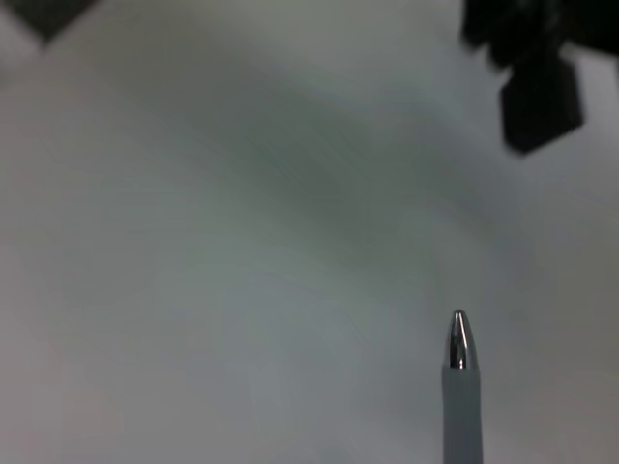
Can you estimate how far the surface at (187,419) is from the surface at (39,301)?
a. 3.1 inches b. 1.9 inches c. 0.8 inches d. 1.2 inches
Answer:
a. 3.1 inches
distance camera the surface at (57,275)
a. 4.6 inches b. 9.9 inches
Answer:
b. 9.9 inches
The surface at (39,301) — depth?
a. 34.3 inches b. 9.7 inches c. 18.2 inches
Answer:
b. 9.7 inches
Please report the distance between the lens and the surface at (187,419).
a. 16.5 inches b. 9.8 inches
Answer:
b. 9.8 inches
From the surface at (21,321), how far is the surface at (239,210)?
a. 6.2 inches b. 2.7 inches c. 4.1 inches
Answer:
c. 4.1 inches
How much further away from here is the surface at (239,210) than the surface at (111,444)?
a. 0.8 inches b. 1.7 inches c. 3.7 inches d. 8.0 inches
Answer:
b. 1.7 inches
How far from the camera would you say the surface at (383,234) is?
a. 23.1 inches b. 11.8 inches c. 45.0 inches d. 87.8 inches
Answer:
b. 11.8 inches
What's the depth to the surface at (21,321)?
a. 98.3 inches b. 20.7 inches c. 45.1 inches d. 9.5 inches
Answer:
d. 9.5 inches
